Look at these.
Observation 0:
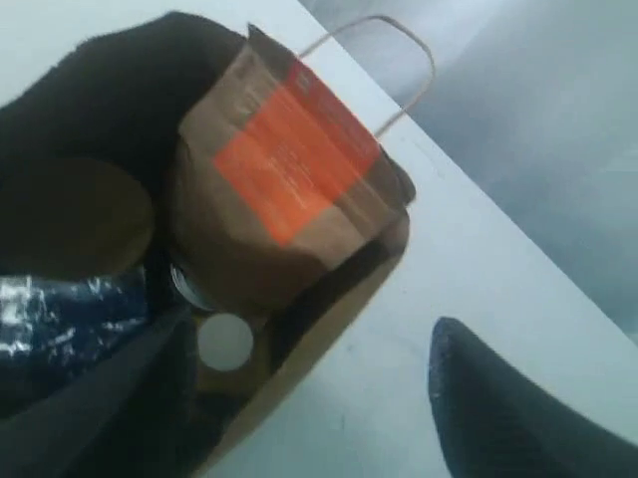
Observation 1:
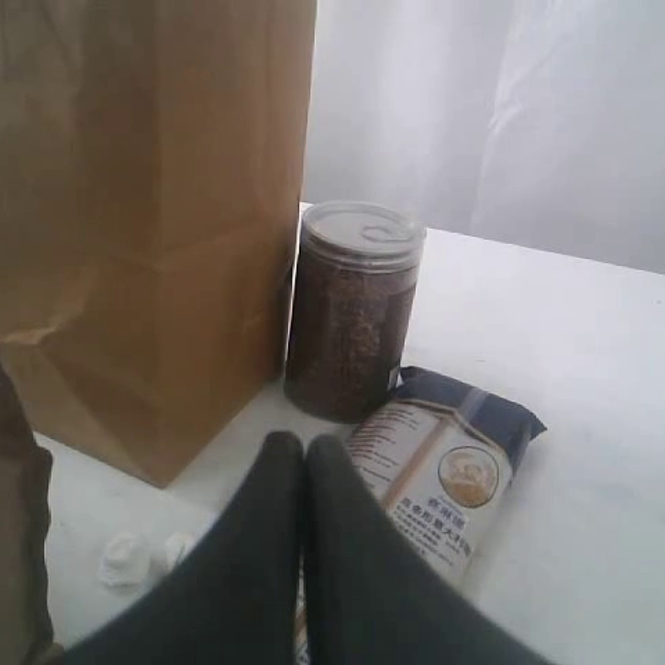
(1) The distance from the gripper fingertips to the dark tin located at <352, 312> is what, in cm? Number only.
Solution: 27.7
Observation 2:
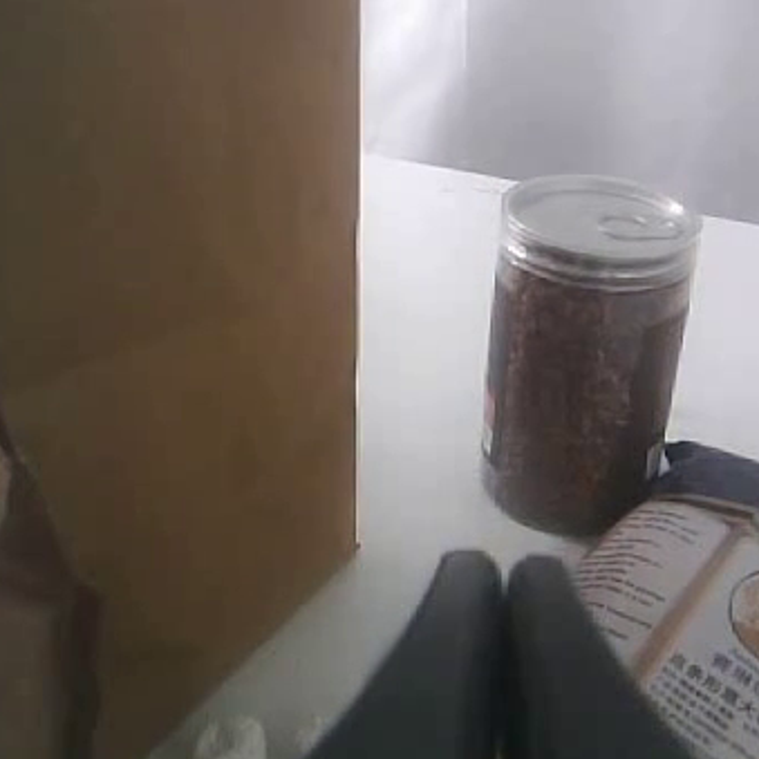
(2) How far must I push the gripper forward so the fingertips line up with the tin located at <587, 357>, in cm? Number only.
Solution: 26.6
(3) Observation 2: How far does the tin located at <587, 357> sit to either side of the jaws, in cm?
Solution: 3.3 to the right
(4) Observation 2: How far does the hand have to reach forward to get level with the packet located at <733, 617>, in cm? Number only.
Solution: 19.6
